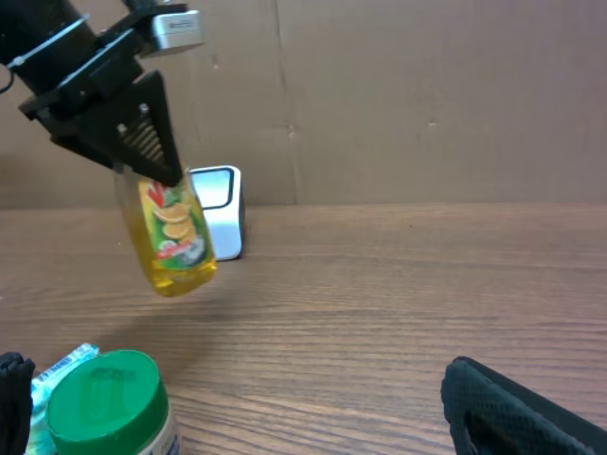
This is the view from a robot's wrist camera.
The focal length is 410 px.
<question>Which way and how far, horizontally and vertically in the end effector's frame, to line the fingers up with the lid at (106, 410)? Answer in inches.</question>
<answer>To center the lid at (106, 410) on the tool axis, the gripper moves 3.1 in to the left and 4.5 in down.</answer>
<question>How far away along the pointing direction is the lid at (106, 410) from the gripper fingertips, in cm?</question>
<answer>Looks like 9.0 cm.</answer>
